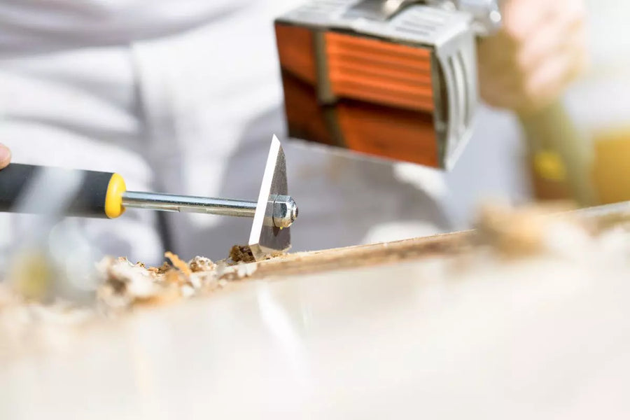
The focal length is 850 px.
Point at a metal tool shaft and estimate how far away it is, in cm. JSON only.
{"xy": [212, 205], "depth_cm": 51.0}
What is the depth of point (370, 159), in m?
0.717
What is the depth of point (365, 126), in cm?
69.1
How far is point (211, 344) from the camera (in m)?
0.459
